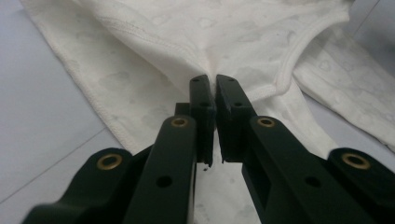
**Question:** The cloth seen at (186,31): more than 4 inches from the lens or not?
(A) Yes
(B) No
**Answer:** A

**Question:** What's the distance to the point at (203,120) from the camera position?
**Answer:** 3 inches

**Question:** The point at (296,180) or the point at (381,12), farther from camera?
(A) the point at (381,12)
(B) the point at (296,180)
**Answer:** A

